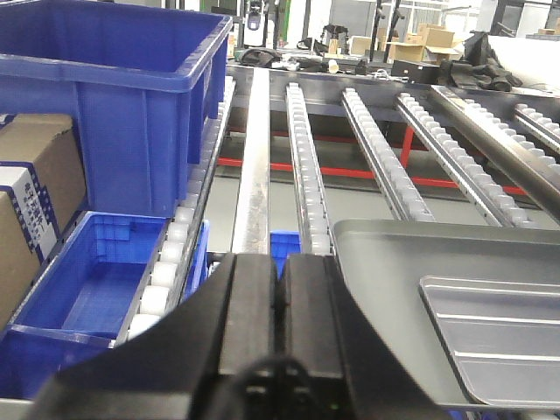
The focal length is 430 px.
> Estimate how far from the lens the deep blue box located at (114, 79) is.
0.402 metres.
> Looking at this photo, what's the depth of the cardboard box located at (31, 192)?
0.354 metres.
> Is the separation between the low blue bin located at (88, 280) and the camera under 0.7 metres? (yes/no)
No.
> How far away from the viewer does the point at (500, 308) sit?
0.429 metres.
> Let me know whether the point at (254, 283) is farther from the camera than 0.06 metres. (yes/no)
Yes.
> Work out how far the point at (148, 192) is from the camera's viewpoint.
0.470 metres.
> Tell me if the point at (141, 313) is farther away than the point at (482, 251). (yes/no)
No.
